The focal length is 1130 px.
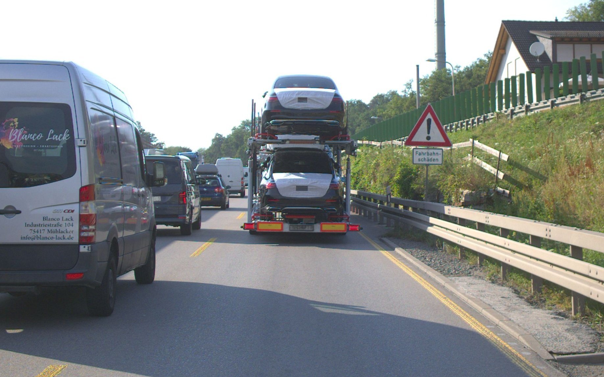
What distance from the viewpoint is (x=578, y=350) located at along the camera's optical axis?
9.64m

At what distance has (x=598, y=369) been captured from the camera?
9169 mm

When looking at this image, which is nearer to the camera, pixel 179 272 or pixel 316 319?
pixel 316 319

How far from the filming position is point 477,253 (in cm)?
1886

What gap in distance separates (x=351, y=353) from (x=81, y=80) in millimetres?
3570

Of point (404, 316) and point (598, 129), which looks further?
point (598, 129)

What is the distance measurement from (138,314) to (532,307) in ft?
14.3

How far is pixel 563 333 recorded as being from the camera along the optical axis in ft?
34.2

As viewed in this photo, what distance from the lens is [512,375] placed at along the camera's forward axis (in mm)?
8580

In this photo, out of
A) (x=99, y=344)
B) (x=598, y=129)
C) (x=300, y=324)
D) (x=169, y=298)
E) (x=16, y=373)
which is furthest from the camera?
(x=598, y=129)

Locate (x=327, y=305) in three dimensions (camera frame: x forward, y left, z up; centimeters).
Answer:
(1316, -30, -136)

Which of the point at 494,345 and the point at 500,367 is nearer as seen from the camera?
the point at 500,367

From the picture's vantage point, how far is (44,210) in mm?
10239

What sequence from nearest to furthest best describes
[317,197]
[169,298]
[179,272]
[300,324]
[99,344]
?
[99,344] < [300,324] < [169,298] < [179,272] < [317,197]

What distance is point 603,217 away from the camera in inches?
836

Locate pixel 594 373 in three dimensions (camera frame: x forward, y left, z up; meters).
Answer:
(9.02, -2.35, -1.47)

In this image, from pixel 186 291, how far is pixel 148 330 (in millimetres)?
3820

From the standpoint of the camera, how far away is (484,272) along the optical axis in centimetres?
1725

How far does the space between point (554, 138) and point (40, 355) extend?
2945 cm

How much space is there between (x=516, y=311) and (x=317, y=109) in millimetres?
12216

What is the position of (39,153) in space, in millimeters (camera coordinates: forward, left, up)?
(10313, 2401, 314)

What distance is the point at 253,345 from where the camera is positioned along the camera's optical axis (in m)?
10.1

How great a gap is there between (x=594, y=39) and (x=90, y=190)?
68.4m
